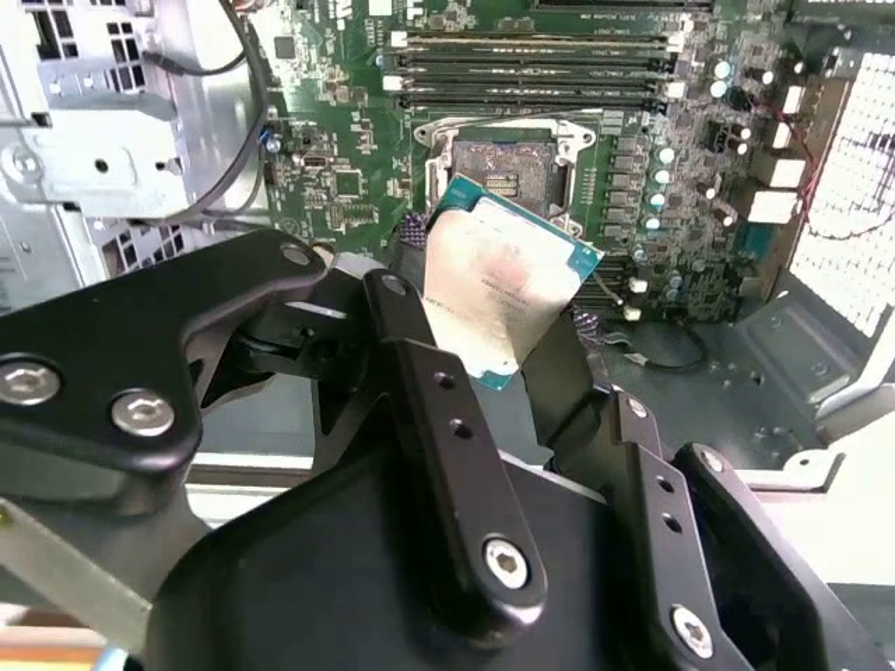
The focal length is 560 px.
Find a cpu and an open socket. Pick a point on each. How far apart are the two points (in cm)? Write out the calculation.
Cpu: at (499, 288), depth ≈ 14.6 cm
Open socket: at (499, 150), depth ≈ 31.8 cm
Difference in the image plane ≈ 9.5 cm
Depth difference = 31.8 − 14.6 = 17.2 cm
Total distance = √(difference in the image plane² + depth difference²) = √(9.5² + 17.2²) = 19.6 cm
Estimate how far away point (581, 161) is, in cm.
32.2
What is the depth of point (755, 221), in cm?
30.7
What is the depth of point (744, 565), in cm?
9.2
